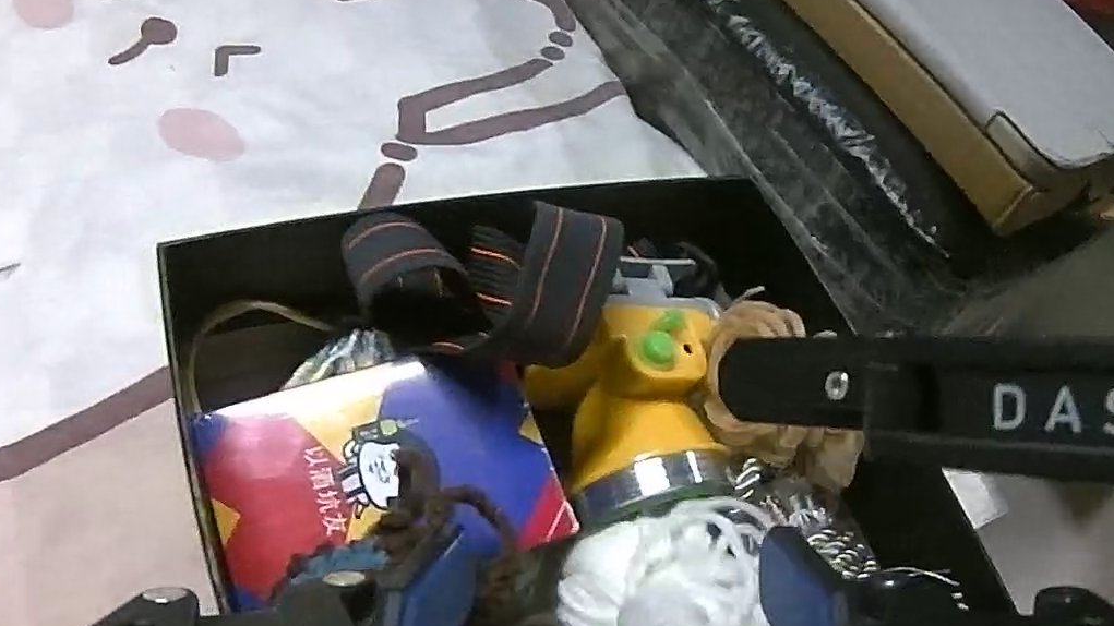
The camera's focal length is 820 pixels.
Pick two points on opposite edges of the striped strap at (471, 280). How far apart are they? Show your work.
Physical size ≈ 6.8 cm
Edges: (349, 276), (609, 286)
Size in pixels = √((609 - 349)² + (286 - 276)²) = 260 px
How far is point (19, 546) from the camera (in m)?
0.188
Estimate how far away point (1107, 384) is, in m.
0.092
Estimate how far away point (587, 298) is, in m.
0.201
